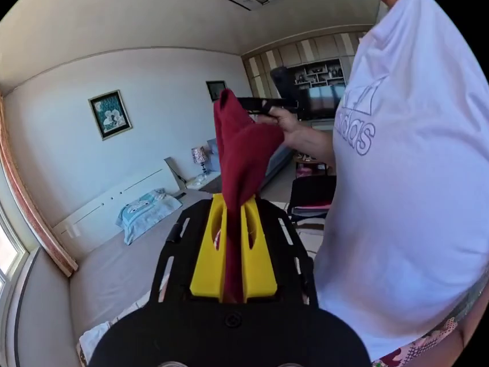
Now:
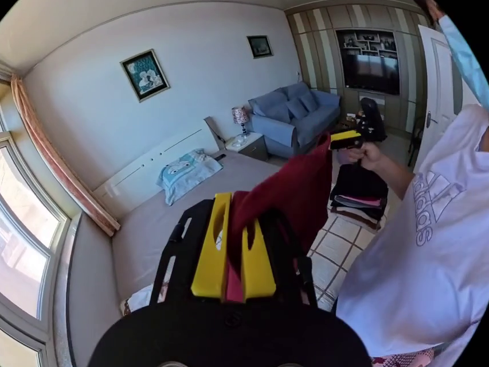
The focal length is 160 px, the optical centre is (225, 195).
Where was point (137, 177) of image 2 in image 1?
[97, 216]
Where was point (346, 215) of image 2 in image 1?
[308, 228]
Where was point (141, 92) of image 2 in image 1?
[105, 131]
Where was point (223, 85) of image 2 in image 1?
[183, 127]
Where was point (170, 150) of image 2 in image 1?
[130, 189]
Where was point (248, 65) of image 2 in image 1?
[206, 108]
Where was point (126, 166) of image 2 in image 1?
[86, 204]
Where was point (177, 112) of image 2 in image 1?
[138, 152]
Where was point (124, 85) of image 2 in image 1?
[90, 122]
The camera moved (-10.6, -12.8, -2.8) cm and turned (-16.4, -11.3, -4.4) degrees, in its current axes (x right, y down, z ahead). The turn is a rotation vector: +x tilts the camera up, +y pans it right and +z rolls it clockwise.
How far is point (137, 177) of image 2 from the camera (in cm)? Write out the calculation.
Same point in image 1: (97, 216)
Lens distortion: too large to triangulate
Depth by eye ≈ 206.3 cm
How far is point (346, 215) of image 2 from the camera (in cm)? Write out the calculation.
Same point in image 1: (308, 228)
Lens distortion: too large to triangulate
Depth by eye ≈ 91.8 cm
